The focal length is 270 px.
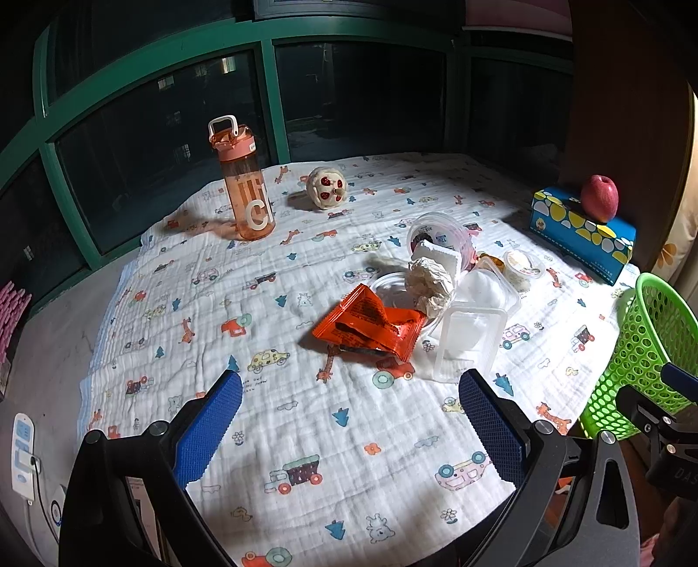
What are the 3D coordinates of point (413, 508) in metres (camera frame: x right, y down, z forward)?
(0.053, 0.174, 0.164)

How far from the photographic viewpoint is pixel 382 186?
0.61 m

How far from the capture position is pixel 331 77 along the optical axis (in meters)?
0.53

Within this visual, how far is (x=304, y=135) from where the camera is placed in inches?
24.21

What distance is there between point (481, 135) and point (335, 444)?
976mm

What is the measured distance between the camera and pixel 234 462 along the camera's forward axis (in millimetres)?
203

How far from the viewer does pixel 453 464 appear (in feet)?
0.61

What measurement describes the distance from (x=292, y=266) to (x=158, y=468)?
0.38 metres

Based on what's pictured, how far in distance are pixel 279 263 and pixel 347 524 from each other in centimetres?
36.7

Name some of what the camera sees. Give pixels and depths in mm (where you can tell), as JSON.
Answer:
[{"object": "crumpled paper ball", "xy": [430, 284], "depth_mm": 280}, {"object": "small spotted toy", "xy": [327, 188], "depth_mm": 495}, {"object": "green mesh basket", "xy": [646, 349]}, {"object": "orange wrapper", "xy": [371, 325], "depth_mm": 268}, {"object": "orange water bottle", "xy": [244, 192]}]

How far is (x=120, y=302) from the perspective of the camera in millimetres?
389

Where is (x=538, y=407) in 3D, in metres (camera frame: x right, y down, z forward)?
(0.195, 0.114, 0.207)

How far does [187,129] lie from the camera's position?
469 mm

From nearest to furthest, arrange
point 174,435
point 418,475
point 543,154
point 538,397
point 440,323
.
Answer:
point 174,435, point 418,475, point 538,397, point 440,323, point 543,154

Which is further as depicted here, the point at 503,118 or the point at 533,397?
the point at 503,118

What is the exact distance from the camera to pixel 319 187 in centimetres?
49.6

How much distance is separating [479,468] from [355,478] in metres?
0.11

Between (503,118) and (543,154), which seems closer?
(543,154)
